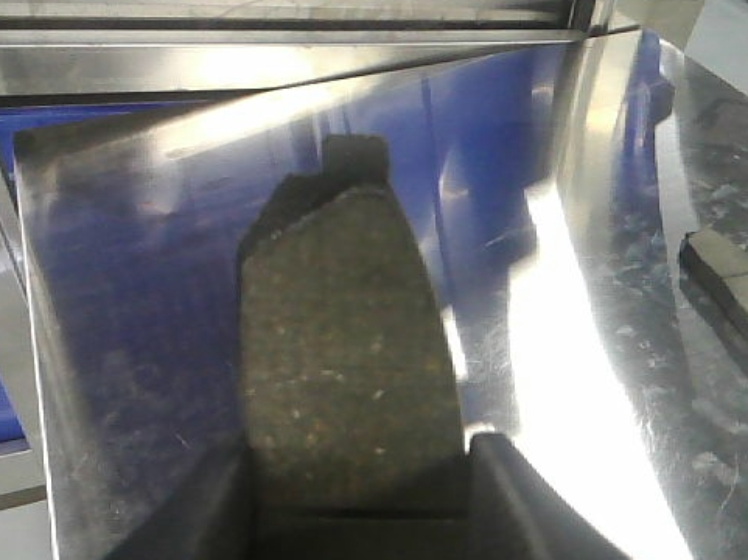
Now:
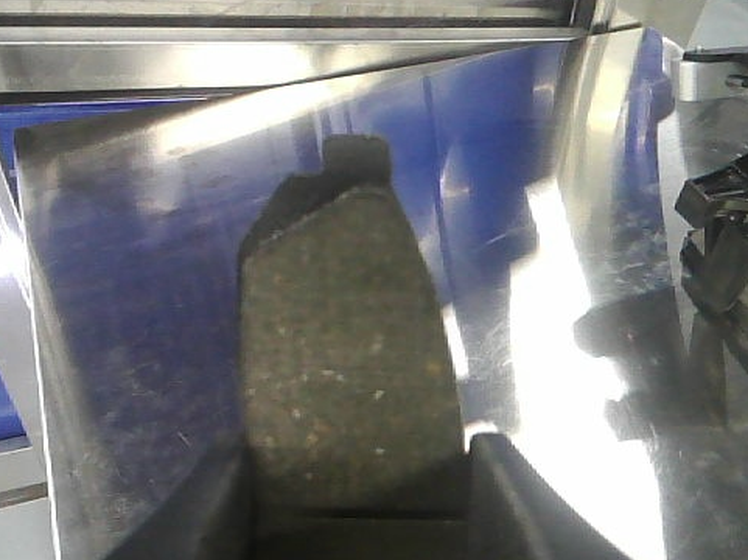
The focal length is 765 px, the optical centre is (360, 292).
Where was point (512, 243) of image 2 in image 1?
[510, 245]
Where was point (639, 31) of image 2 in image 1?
[638, 33]
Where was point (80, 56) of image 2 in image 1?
[79, 59]
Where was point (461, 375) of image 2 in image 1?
[460, 376]
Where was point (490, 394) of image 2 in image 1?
[488, 396]
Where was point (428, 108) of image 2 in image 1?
[427, 110]
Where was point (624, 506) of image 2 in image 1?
[622, 507]
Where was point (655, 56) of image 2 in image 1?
[653, 58]
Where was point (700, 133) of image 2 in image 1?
[698, 134]
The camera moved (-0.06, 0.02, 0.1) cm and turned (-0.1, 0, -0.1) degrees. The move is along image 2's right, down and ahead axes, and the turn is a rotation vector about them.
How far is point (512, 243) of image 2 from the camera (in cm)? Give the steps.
In image 1: (510, 245)
Lens distortion: small
Corrected for the turn = (510, 245) rotated by (0.1, 0, 0.1) degrees = (510, 244)
Disparity in x = 510 - 512 = -2 px, too small to triangulate
Depth ~ 51.4 cm
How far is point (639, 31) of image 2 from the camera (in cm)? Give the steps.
In image 1: (638, 33)
Lens distortion: small
Corrected for the turn = (638, 33) rotated by (0.1, 0, 0.1) degrees = (639, 32)
Disparity in y = 32 - 31 = 1 px, too small to triangulate
Depth ~ 77.4 cm
